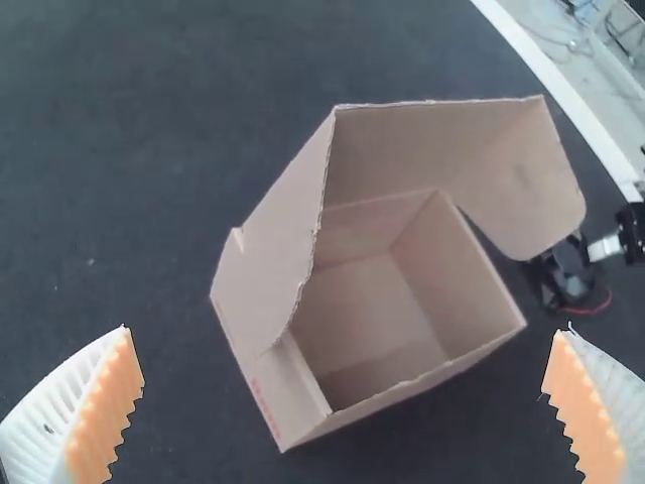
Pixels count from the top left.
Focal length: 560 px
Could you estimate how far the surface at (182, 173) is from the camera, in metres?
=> 0.451 metres
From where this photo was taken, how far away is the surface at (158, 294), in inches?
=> 15.1 inches
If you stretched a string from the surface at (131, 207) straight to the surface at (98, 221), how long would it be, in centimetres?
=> 3.2 centimetres
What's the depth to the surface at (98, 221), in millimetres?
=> 394 millimetres
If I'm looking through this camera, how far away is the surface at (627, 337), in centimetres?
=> 56.9 centimetres
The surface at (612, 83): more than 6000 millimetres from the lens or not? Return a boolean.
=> false
